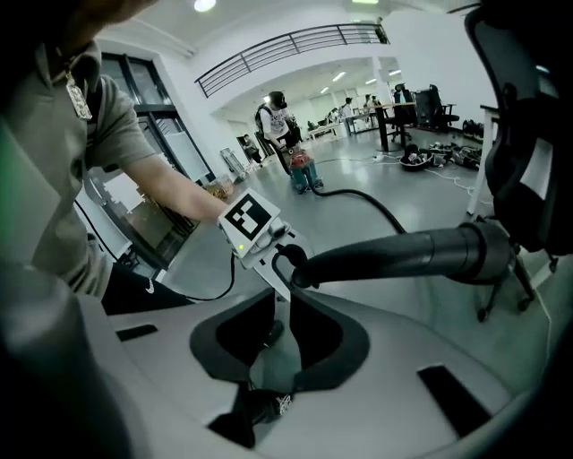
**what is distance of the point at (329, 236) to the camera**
1.016 metres

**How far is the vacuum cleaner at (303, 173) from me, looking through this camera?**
1.577 metres

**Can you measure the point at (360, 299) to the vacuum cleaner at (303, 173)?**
1.414 metres

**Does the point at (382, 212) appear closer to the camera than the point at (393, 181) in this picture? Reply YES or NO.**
YES

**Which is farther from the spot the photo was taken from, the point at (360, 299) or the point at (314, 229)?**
the point at (314, 229)

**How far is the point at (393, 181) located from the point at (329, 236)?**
0.993 metres

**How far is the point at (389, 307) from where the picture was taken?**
0.495 metres

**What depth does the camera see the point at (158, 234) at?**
1.704 metres

